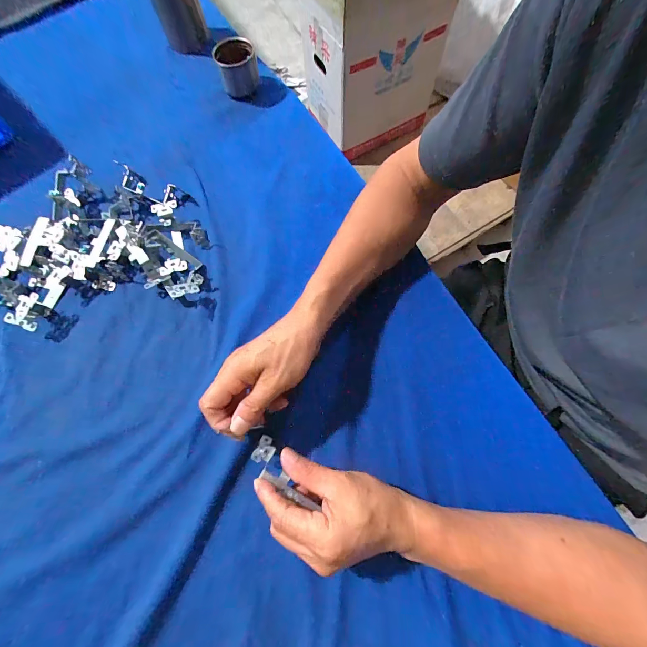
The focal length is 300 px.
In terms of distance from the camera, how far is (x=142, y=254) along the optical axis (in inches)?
14.67

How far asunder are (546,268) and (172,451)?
16.70 inches

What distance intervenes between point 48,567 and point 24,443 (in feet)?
0.421

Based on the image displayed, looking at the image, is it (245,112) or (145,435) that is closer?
(145,435)

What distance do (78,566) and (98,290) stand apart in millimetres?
301

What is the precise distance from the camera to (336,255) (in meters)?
0.336

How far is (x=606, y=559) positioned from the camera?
9.79 inches

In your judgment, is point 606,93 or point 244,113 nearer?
point 606,93

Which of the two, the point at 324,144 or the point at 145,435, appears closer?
the point at 145,435

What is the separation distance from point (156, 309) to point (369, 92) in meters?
1.077

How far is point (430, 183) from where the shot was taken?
13.35 inches

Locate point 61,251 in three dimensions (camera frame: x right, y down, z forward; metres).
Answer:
(-0.321, -0.089, 0.373)

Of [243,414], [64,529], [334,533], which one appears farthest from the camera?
[64,529]

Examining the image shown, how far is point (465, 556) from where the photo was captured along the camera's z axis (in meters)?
0.249

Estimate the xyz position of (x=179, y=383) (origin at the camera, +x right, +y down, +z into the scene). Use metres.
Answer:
(-0.168, 0.070, 0.355)

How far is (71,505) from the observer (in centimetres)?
32.2

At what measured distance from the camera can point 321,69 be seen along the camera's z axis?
938 mm

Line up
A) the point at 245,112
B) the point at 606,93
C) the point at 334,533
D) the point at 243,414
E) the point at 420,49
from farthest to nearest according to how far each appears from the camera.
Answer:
the point at 420,49, the point at 245,112, the point at 243,414, the point at 334,533, the point at 606,93

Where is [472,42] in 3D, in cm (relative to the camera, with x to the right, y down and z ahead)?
(53.2, -100.4, 108.9)

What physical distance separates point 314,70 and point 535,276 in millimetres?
1020

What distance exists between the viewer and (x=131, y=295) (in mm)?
390

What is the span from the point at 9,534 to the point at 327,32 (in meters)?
1.172

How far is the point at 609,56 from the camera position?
0.177 metres
